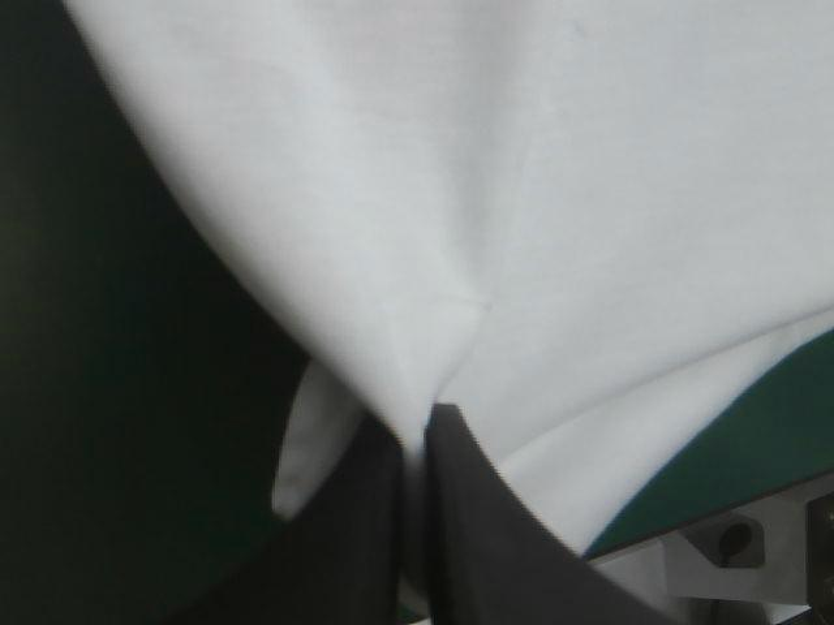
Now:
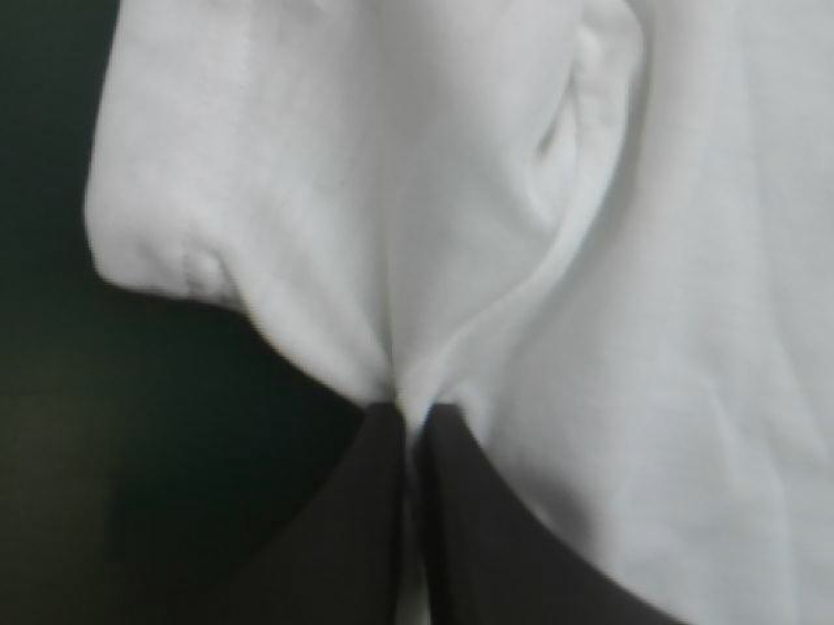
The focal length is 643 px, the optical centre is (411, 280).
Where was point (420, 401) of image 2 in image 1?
moved
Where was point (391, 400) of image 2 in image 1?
moved
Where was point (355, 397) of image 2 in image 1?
moved
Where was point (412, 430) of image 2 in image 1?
on the gripper
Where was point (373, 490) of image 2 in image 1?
on the gripper
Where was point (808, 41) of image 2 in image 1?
out of view
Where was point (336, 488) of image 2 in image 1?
on the gripper
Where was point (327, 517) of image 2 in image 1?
on the gripper
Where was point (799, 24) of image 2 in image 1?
out of view
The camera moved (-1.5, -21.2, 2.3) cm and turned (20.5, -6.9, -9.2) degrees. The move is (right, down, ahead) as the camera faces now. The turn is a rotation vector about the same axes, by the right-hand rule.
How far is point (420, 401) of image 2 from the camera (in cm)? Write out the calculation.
Match in image 1: it moved, so can't triangulate
Depth by eye ≈ 11.9 cm
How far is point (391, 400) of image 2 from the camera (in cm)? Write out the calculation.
Match in image 1: it moved, so can't triangulate
Depth by eye ≈ 12.3 cm
